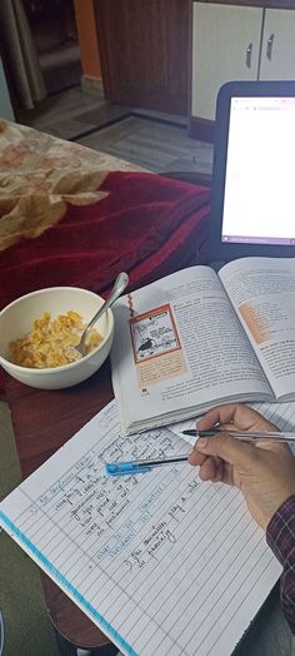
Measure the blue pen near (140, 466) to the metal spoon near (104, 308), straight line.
243 mm.
